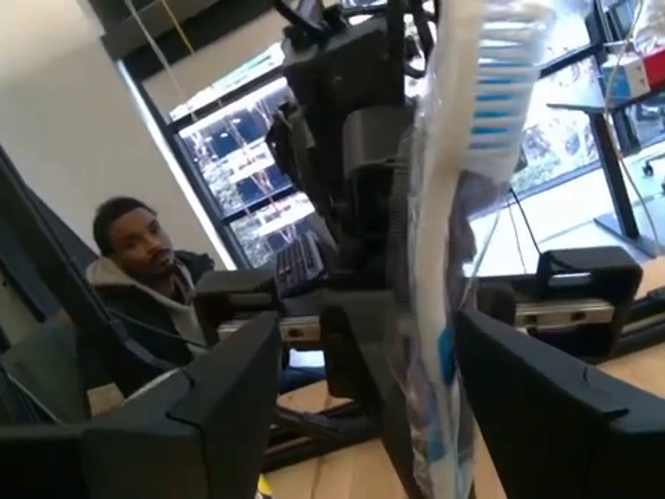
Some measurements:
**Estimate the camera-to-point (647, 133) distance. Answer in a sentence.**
The estimated depth of point (647, 133) from the camera is 121.6 in.

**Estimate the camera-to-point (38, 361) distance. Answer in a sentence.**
The estimated depth of point (38, 361) from the camera is 44.9 in.

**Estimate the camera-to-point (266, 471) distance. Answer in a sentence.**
The estimated depth of point (266, 471) from the camera is 25.4 in.

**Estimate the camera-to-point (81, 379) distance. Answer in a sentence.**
The estimated depth of point (81, 379) from the camera is 45.7 in.

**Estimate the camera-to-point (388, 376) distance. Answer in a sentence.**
The estimated depth of point (388, 376) from the camera is 6.3 in.

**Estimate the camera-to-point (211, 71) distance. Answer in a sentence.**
The estimated depth of point (211, 71) from the camera is 132.6 in.

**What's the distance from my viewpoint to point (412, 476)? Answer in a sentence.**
The distance from the camera to point (412, 476) is 5.3 in.

